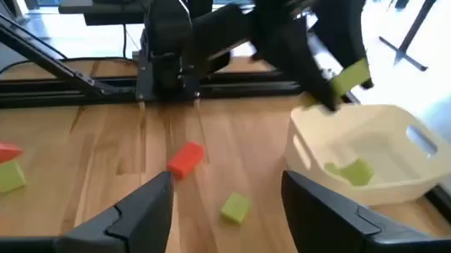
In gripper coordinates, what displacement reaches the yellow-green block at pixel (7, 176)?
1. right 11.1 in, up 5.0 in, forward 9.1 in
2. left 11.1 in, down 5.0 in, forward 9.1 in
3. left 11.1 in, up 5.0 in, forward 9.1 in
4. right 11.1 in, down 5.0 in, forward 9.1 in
2
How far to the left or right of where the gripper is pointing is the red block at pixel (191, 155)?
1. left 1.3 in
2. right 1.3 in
1
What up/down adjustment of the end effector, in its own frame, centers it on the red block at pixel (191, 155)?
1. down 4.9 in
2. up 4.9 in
1
